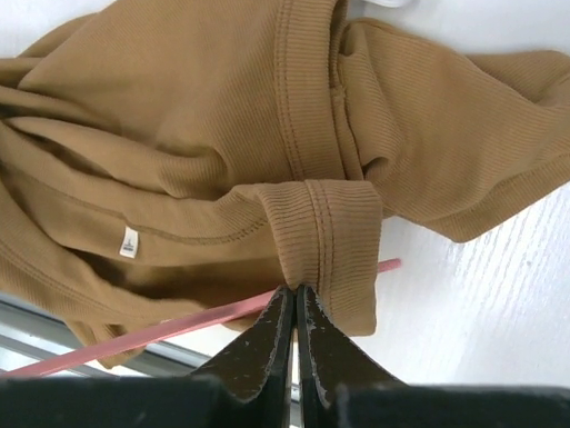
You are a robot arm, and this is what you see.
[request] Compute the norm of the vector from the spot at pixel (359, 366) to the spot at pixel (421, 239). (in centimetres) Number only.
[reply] 16.1
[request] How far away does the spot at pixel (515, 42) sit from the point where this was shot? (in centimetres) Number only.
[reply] 19.8
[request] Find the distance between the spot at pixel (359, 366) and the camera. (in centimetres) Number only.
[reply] 7.9
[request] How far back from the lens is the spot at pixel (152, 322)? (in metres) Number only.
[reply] 0.249
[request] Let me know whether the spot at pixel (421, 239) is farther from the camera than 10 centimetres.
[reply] yep
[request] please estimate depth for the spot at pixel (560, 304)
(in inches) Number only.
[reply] 8.5
